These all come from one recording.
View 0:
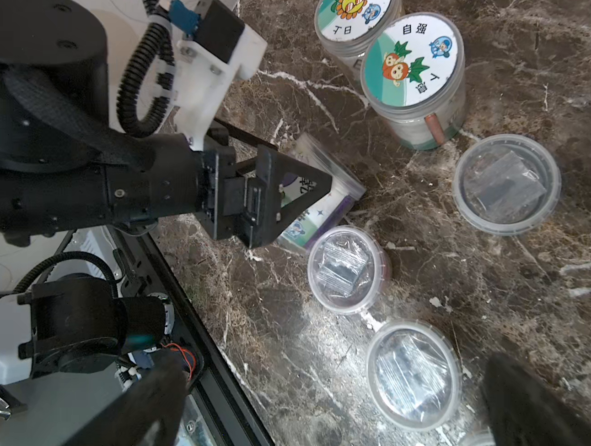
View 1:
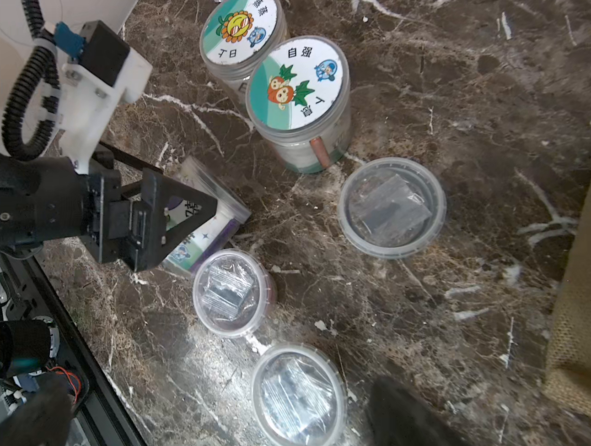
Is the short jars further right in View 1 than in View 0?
no
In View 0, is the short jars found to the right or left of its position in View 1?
right
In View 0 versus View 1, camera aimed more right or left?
left
